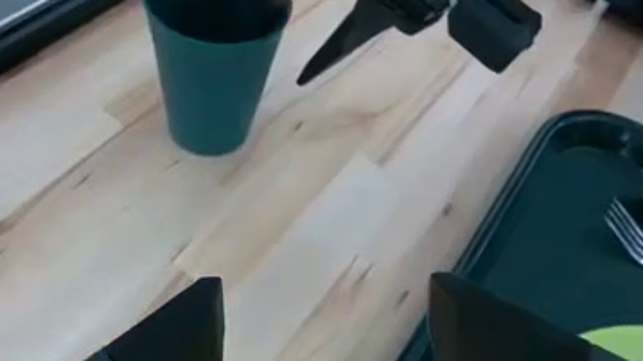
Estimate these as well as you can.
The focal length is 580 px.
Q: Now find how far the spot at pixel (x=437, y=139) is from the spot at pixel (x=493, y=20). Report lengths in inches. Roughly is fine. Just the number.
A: 8
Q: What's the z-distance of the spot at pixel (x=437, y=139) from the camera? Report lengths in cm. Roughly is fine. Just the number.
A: 44
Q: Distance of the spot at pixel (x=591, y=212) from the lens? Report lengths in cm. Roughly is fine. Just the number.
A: 43
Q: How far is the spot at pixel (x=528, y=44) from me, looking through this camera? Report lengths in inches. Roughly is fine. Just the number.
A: 10
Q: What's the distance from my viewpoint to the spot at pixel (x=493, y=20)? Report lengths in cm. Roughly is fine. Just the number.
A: 25
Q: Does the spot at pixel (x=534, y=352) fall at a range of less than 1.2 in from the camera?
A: nope
